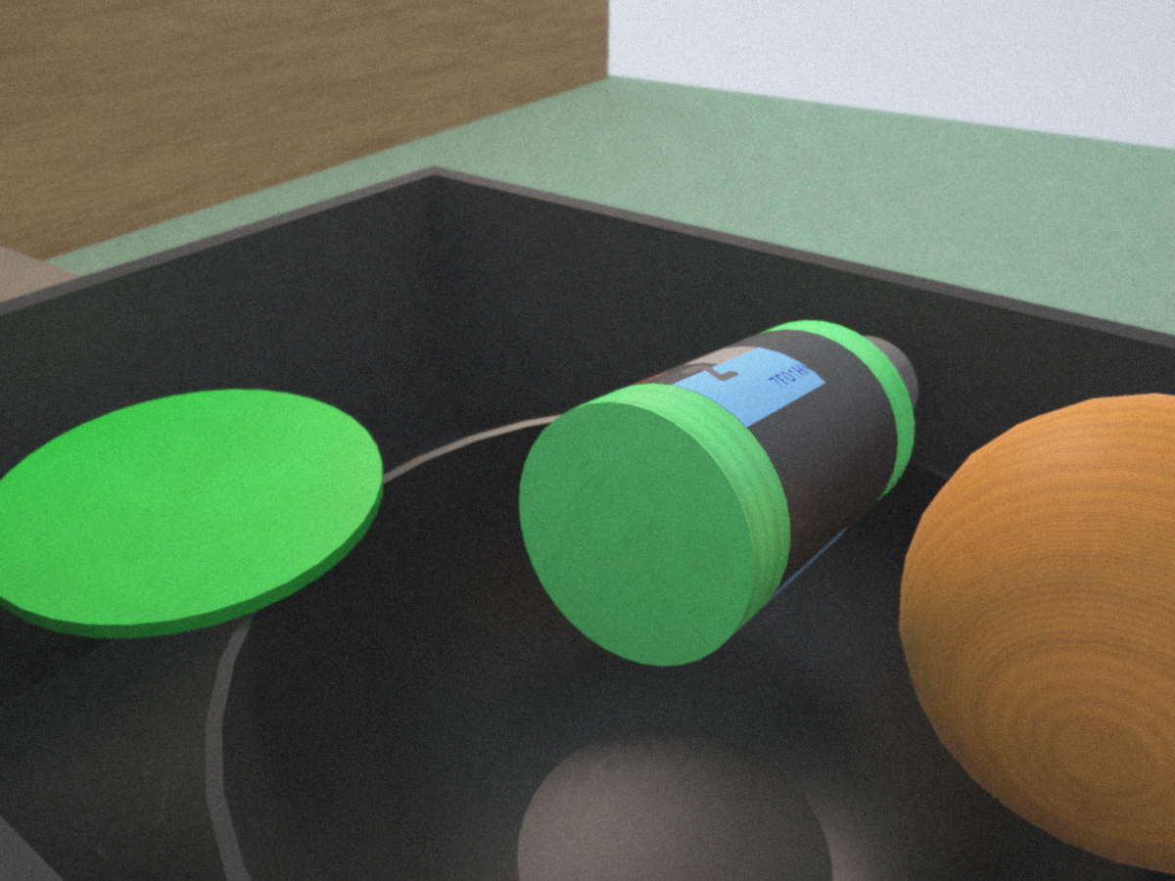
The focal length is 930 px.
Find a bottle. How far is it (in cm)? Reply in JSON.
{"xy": [713, 485], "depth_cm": 15.8}
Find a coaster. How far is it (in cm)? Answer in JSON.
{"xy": [183, 512], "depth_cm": 22.9}
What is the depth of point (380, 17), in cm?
351.2
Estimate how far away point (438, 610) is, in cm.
26.8
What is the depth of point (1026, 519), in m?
0.139
